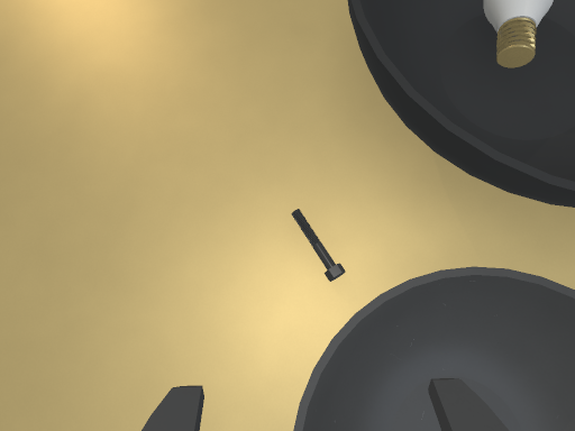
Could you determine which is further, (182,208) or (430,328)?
(182,208)

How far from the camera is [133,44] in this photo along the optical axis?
9.31 inches

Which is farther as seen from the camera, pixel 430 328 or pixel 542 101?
pixel 542 101

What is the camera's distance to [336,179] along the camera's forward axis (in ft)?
0.680

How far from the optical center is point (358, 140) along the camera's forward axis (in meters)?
0.213

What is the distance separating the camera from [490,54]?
219 mm

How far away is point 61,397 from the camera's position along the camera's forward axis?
0.184m

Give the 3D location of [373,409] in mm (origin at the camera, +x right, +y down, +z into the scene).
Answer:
(36, 82, 172)

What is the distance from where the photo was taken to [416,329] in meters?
0.170

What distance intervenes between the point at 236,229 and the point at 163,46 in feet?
0.391

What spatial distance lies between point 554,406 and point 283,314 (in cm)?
11.8

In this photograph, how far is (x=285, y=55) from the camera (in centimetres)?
23.0

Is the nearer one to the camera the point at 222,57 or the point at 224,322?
the point at 224,322

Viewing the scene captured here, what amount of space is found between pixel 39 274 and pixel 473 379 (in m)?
0.208

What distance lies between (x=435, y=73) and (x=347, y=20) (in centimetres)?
6.0

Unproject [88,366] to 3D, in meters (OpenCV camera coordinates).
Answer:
(-0.092, 0.069, 0.187)

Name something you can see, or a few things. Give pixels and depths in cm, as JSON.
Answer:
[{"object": "bulb", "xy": [516, 28], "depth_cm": 19.4}, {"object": "bowl", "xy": [478, 90], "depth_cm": 21.3}, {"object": "bolt", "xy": [318, 247], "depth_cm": 19.1}]

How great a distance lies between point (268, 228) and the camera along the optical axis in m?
0.202
